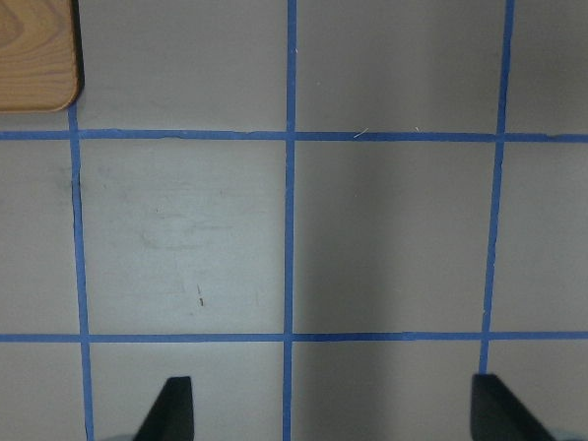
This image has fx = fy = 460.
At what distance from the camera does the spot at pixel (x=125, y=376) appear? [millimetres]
Looks like 550 mm.
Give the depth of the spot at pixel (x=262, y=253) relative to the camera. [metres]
0.534 m, roughly.
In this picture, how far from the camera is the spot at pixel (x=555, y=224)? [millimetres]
The spot at pixel (x=555, y=224) sits about 540 mm away.
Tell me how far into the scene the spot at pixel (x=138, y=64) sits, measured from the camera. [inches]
I'd say 19.7 in.
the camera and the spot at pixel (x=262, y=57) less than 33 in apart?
Yes
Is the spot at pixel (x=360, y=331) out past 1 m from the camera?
No
